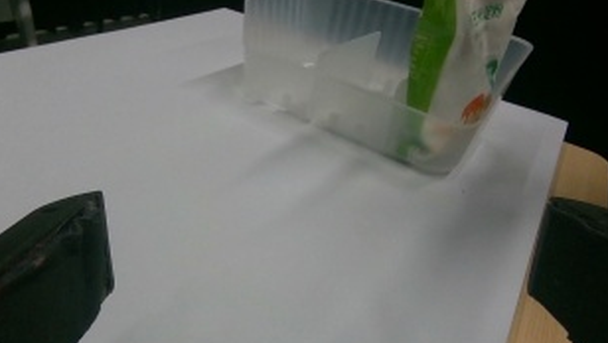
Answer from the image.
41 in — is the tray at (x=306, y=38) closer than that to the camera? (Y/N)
Y
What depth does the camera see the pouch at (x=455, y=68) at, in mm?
334 mm
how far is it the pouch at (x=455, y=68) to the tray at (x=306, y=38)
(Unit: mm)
206 mm
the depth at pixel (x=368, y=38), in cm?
43.8 cm
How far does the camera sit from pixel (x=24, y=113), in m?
0.336 m
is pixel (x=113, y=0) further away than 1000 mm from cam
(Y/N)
Y
